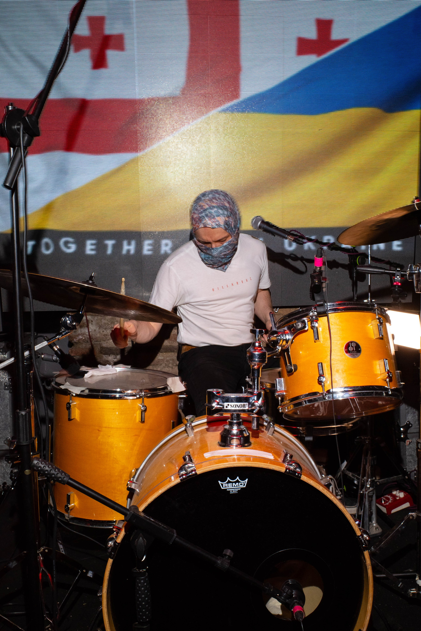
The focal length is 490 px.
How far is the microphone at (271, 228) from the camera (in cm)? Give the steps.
Edges: (253, 217), (296, 241)
Real span across the line of sight ≈ 17.1 cm
Span in pixels = √((296 - 253)² + (241 - 217)²) = 49 px
Depth = focal length · real span / span in pixels = 490 · 17.1 / 49 = 171.0 cm
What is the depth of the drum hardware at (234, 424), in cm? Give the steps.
Edges: (234, 393), (234, 447)
Real span across the line of sight ≈ 12.7 cm
Span in pixels = 447 - 393 = 54 px
Depth = focal length · real span / span in pixels = 490 · 12.7 / 54 = 115.2 cm
